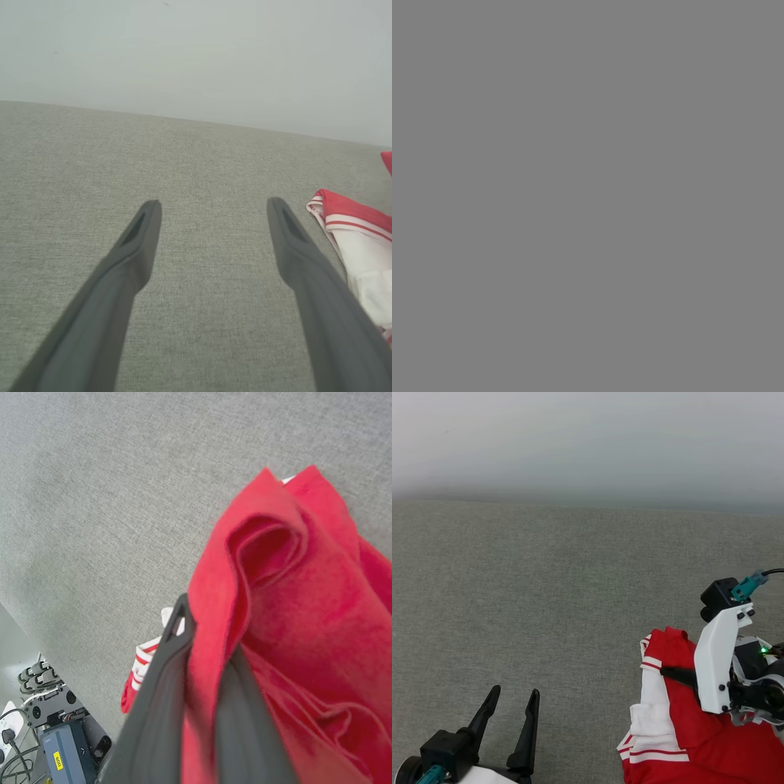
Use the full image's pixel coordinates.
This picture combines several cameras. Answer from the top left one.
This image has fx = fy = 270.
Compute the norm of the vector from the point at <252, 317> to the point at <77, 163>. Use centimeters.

About 23.1cm apart.

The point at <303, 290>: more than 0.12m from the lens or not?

No.

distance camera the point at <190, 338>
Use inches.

Somewhere near 6.9in.

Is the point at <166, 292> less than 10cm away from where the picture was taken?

No.

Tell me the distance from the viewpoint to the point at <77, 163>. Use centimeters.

The point at <77, 163> sits about 29.5cm away.

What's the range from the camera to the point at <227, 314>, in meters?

0.188m, roughly.

